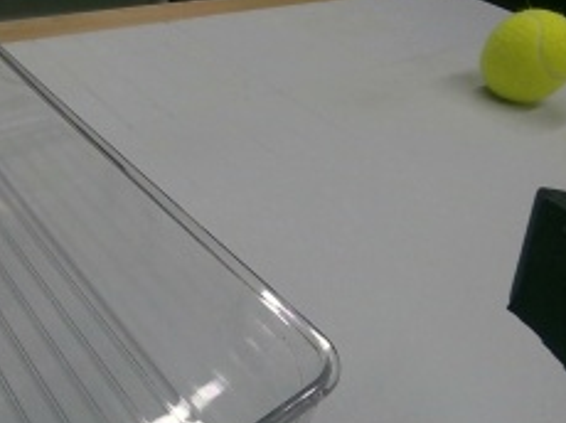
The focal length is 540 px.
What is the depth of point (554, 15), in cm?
38.0
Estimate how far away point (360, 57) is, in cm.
46.0
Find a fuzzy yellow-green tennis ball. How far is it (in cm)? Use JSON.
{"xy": [532, 47], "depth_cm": 37.5}
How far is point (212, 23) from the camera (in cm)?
48.6
